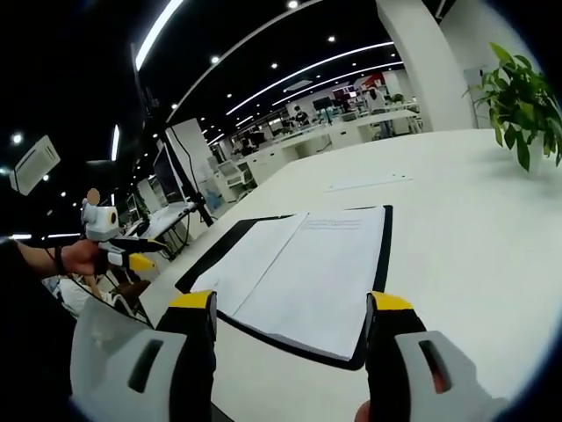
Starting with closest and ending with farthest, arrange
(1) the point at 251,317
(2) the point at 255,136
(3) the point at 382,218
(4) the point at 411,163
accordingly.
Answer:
(1) the point at 251,317
(3) the point at 382,218
(4) the point at 411,163
(2) the point at 255,136

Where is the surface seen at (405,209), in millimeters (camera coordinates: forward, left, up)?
(322, -237, 11)

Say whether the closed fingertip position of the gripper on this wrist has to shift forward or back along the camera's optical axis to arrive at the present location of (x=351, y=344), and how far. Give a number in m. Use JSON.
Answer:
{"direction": "forward", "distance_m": 0.027}

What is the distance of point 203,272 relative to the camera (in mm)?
421

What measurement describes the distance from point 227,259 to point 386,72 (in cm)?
779.9

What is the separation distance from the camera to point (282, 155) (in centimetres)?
267.5

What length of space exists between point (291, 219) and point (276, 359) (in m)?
0.340

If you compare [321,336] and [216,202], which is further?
[216,202]

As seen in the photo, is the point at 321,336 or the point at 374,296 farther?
the point at 321,336

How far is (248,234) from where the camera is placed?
19.97 inches

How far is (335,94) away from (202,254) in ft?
17.056

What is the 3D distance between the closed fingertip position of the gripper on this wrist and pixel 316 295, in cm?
12.3

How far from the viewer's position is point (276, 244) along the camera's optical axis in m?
0.397

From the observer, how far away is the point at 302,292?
0.819ft

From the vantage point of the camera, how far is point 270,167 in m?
2.837

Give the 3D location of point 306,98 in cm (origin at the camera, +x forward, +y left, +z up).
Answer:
(546.4, -62.4, 399.0)

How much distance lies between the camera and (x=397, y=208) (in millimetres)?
336

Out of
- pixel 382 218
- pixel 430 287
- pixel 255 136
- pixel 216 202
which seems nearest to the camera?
pixel 430 287

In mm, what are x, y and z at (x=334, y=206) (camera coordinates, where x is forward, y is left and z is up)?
(458, -116, 23)

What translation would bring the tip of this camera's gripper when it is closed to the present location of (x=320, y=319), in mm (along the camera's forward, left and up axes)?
(71, -36, -63)

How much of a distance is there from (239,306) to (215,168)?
12.339ft

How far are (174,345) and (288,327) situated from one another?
0.188 meters

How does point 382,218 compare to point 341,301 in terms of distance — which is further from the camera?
point 382,218

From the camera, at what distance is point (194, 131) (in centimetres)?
417.3

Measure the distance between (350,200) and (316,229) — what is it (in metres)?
0.135

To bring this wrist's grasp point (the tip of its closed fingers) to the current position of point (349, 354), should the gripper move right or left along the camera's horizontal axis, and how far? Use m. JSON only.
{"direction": "right", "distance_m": 0.059}

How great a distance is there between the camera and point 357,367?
132 millimetres
